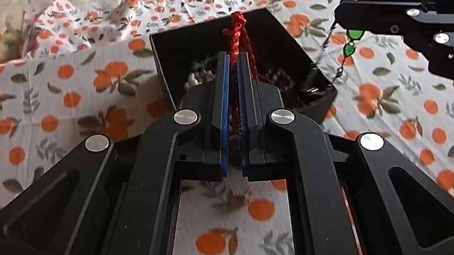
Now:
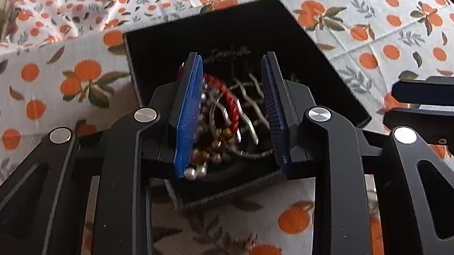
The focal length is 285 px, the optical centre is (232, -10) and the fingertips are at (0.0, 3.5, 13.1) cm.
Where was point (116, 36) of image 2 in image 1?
[138, 42]
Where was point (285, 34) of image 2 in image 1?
[275, 38]
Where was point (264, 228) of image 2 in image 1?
[259, 187]
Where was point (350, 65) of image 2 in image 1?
[329, 63]
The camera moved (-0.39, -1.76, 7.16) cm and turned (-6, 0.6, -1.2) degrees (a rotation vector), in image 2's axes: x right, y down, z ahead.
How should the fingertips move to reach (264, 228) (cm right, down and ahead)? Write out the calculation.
Match in image 1: (259, 187)
Lens distortion: too large to triangulate
Estimated depth ≈ 13.9 cm
Right of the camera ≈ 2.1 cm
Down from the camera ≈ 15.8 cm
Offset = (right, down, depth) - fingertips = (2.1, 15.8, 13.9) - (0.0, 3.5, 13.1) = (2.1, 12.3, 0.8) cm
Would closing now pinch that exact spot? no
